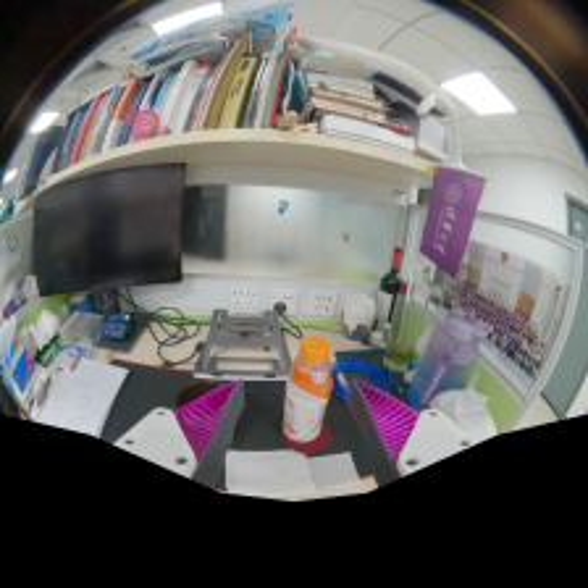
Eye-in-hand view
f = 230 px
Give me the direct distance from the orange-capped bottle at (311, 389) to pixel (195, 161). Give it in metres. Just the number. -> 0.534
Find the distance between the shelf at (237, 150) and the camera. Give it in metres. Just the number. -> 0.377
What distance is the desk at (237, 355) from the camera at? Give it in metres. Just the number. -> 0.537
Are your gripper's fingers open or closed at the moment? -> They are open, with a clear gap between them.
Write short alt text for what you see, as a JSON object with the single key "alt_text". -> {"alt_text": "Fisheye view of a cluttered office desk below a full bookshelf, with two gripper fingers either side of a bottle"}
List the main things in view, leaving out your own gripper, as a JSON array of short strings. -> ["monitor", "bookshelf", "books", "orange-capped bottle", "grey metal stand", "black cables", "coiled blue cable", "power sockets", "purple pennant", "large blue-purple bottle", "dark bottle with a red top", "group photo", "papers", "desk", "ceiling lights"]
